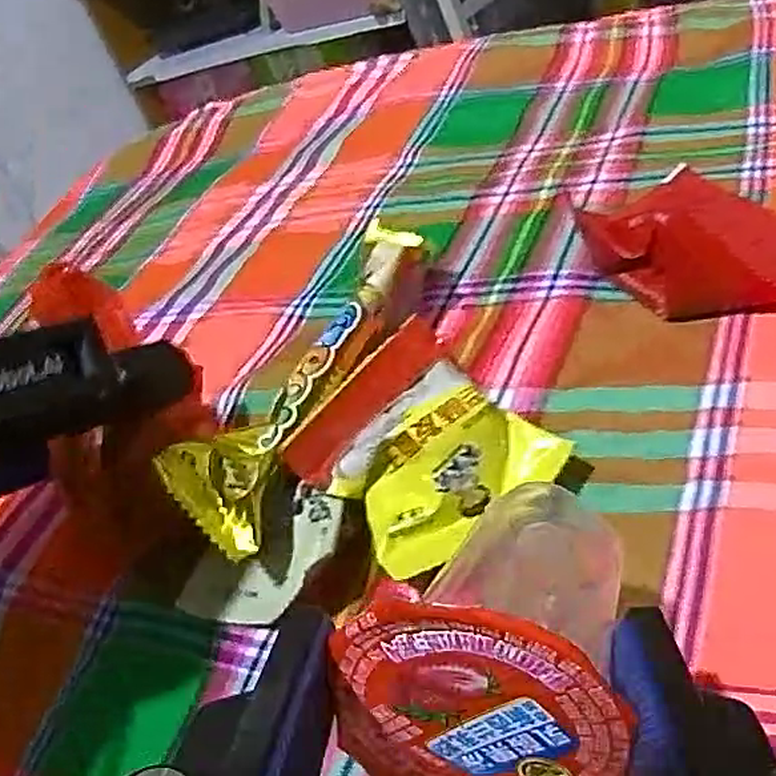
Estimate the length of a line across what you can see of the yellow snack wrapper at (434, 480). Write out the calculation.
True size ≈ 4.5 cm
Opposite edges: (370, 531), (518, 417)
Size in pixels = √((518 − 370)² + (531 − 417)²) = 187 px
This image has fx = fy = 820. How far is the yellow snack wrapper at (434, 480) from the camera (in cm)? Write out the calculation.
Distance = focal length × true size ÷ size in pixels = 820 × 4.5 ÷ 187 = 19.7 cm
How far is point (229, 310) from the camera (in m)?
0.315
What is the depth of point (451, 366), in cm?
20.7
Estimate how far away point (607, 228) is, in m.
0.248
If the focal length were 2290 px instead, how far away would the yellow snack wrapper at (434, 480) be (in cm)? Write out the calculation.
Distance = focal length × true size ÷ size in pixels = 2290 × 4.5 ÷ 187 = 55.1 cm
